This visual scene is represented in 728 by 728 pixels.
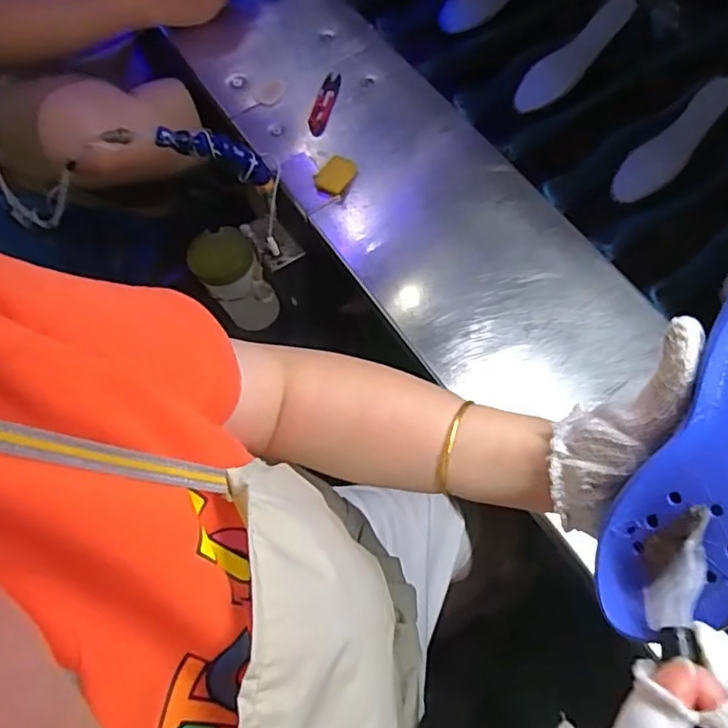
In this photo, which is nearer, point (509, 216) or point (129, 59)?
point (509, 216)

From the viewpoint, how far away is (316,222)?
0.72m

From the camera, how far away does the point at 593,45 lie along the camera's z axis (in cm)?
76.3

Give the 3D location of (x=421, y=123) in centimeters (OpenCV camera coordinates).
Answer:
(7.6, -30.4, 74.9)

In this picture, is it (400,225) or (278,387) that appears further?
(400,225)

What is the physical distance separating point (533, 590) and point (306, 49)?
1.01 metres

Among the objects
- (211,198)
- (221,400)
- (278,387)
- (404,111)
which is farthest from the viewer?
(211,198)

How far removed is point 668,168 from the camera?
0.70m

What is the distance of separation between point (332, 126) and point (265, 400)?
20.31 inches

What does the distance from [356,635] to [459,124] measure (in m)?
0.65

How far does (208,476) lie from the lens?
0.25m

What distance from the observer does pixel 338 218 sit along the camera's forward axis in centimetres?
71.5

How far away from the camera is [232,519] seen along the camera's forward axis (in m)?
0.26

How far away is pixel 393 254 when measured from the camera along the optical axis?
69.1 centimetres

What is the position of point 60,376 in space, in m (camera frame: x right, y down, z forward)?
(-0.095, 0.004, 0.208)

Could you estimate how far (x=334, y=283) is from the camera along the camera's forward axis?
2.654 feet

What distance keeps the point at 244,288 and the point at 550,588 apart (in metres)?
0.82

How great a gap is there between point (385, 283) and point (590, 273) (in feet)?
0.75

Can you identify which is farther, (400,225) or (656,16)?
(656,16)

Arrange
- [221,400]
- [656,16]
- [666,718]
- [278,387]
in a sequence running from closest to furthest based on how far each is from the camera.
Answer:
[666,718]
[221,400]
[278,387]
[656,16]

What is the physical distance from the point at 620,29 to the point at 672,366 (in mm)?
701

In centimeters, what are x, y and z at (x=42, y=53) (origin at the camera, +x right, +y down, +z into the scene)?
(-41.5, -41.1, 85.8)

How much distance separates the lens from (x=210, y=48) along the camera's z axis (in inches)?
34.57
